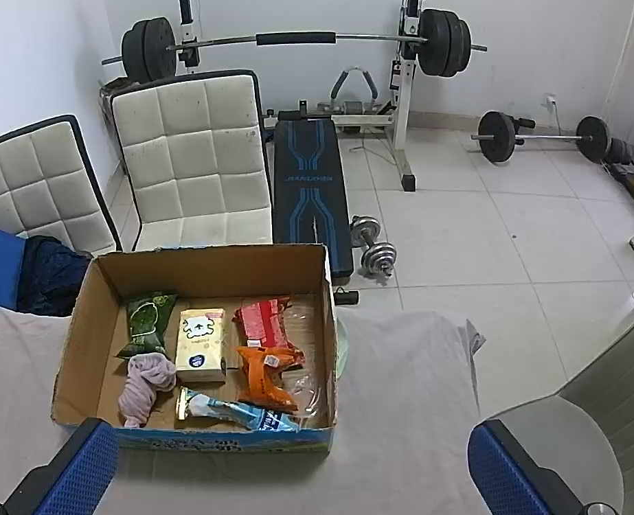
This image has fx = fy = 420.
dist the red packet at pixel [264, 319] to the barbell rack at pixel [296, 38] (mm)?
1473 mm
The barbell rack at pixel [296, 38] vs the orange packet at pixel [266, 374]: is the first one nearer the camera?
nope
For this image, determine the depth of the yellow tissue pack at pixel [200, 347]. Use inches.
20.5 in
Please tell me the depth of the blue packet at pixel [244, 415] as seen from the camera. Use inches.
18.8 in
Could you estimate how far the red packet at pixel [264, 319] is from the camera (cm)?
55.9 cm
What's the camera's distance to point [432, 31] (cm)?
154.7 cm
